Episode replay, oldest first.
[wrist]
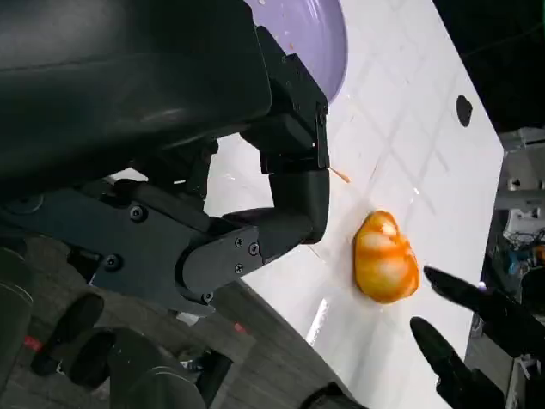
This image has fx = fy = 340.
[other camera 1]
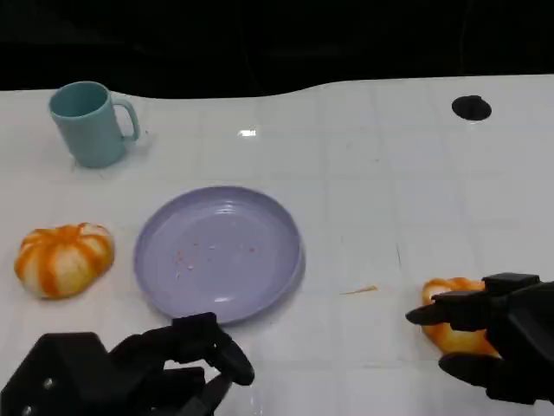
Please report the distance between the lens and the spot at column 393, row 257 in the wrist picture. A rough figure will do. ~0.35 m.
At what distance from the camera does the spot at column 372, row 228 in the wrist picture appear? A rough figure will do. ~0.37 m.
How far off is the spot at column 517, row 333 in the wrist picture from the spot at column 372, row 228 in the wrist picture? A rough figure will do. ~0.16 m.
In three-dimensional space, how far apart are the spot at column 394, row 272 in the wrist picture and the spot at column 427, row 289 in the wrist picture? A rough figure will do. ~0.17 m.
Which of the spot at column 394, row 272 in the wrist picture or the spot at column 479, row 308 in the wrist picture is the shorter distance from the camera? The spot at column 479, row 308 in the wrist picture.
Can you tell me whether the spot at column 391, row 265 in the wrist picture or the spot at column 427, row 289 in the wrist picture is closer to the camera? The spot at column 391, row 265 in the wrist picture.
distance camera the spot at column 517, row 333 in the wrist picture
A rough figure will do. ~0.27 m.
